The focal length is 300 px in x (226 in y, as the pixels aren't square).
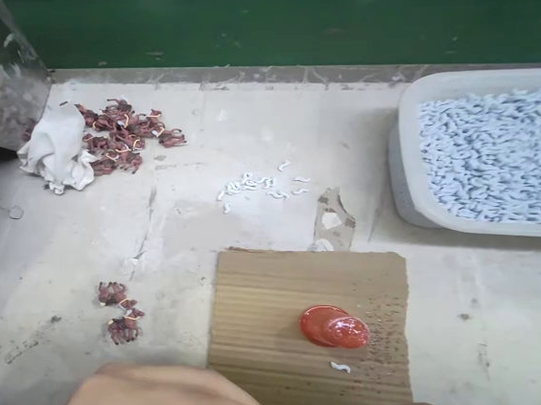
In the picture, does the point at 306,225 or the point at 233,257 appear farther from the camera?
the point at 306,225

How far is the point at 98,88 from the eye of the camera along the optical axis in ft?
0.967

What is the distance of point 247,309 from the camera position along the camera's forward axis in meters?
0.232

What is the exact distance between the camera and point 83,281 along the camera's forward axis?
0.211 m

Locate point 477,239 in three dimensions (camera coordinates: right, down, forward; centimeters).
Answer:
(14.9, 4.2, 30.6)

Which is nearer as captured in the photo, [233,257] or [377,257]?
[233,257]

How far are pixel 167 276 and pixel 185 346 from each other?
0.072 m

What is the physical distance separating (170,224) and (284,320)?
13.4cm

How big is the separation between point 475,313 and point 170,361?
22.7cm

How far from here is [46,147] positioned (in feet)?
0.673

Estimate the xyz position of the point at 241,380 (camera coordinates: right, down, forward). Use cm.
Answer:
(-1.6, 17.0, 20.7)

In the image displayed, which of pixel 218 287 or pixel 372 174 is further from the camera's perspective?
pixel 372 174

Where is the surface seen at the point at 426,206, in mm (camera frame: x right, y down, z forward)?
(91, 6, 244)

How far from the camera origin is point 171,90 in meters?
0.309

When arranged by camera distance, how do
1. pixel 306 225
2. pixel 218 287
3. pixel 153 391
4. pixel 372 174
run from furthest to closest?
pixel 372 174 > pixel 306 225 > pixel 218 287 > pixel 153 391

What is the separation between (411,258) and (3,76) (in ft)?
1.232

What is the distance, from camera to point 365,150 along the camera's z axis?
321 mm

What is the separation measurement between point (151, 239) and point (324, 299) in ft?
0.486

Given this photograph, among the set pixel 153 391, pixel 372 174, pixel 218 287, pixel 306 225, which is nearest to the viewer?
pixel 153 391

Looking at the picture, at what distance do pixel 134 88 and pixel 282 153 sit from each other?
0.564 ft

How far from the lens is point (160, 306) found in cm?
21.9

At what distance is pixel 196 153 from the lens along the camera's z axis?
0.287m

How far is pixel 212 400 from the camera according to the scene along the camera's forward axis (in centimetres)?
10.1
